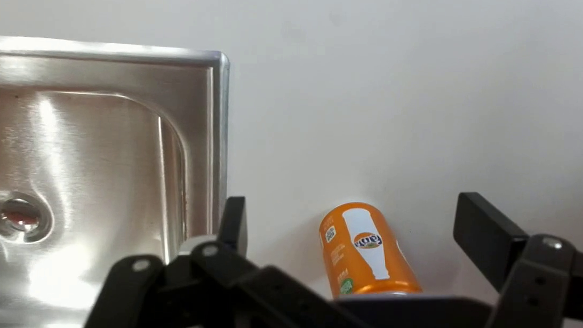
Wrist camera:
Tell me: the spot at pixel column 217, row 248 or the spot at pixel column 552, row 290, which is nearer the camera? The spot at pixel column 552, row 290.
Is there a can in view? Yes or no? Yes.
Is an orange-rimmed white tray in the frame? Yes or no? No.
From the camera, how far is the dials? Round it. Not in frame.
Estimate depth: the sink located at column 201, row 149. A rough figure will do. About 290 millimeters.
